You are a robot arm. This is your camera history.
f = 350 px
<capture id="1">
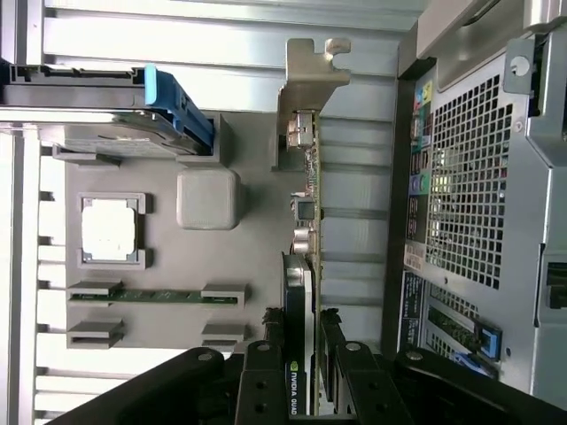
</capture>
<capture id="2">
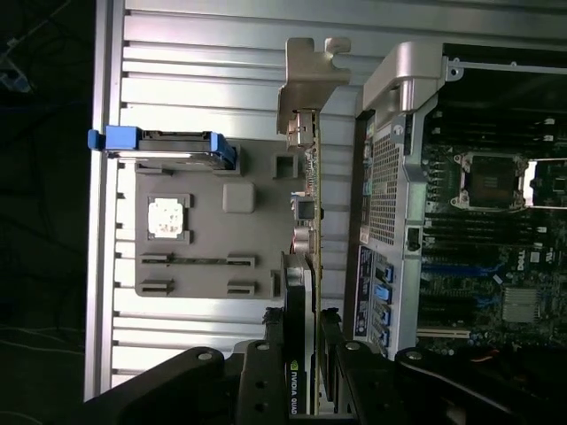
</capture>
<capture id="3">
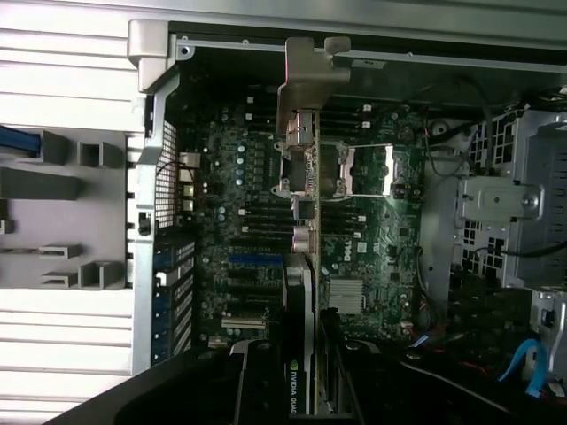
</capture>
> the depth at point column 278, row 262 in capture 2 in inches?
about 18.3 inches
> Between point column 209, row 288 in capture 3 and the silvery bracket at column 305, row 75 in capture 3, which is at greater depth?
point column 209, row 288 in capture 3
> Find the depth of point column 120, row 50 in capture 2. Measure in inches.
about 18.0 inches
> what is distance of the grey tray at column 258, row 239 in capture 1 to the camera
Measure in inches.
about 12.2 inches
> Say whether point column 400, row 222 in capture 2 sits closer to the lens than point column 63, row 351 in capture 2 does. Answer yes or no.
yes
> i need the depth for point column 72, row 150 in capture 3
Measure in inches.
about 17.6 inches
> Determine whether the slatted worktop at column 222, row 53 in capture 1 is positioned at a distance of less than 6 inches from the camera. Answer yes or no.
no
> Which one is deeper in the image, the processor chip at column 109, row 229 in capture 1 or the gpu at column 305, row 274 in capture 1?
the processor chip
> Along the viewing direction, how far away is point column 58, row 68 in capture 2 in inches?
about 49.7 inches
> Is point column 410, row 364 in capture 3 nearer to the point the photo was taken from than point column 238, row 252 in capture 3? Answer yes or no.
yes
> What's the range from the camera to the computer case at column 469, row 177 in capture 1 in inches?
about 8.0 inches
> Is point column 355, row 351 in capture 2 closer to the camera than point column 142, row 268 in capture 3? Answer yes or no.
yes
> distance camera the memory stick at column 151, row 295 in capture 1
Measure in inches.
about 11.6 inches
